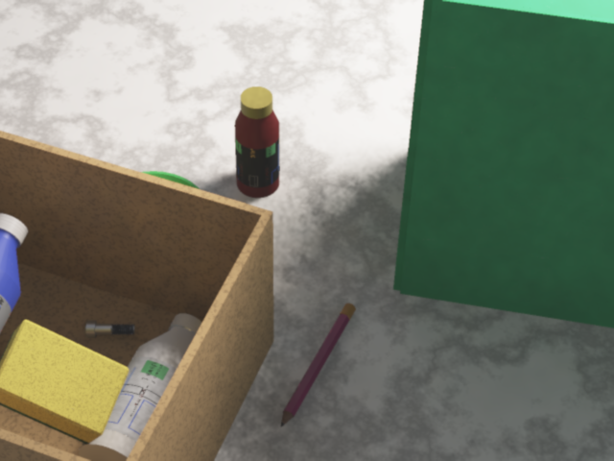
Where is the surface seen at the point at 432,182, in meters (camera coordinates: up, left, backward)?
(0.039, -0.103, -1.058)

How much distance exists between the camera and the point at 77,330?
113.5cm

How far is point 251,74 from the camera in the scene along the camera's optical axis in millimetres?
1367

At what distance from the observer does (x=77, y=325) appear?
1140mm

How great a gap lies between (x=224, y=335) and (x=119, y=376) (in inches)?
3.48

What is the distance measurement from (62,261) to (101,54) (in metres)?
0.32

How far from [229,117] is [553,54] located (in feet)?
1.53

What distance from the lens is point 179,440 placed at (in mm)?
941

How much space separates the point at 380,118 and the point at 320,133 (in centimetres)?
6.5

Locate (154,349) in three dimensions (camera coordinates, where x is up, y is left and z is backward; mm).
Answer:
(-97, 125, -1054)

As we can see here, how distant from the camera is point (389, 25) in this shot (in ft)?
4.67

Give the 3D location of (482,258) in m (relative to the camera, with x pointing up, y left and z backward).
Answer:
(-0.025, -0.152, -1.115)

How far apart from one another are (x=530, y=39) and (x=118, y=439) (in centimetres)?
43.5

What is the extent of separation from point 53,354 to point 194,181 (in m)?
0.33

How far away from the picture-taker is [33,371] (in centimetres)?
96.0

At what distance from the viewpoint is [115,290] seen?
1.16m

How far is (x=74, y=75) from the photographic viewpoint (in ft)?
4.47

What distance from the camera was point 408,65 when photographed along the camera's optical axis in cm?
138.0
